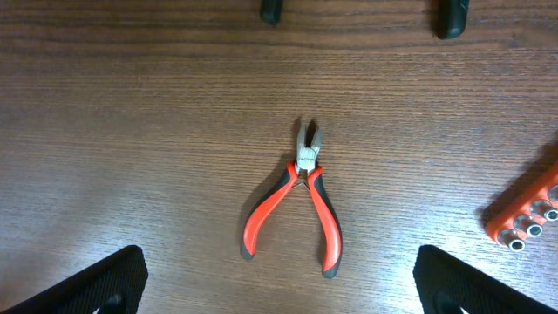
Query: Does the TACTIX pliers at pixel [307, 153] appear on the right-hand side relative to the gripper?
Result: yes
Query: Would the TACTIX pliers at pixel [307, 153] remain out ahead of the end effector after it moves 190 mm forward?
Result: no
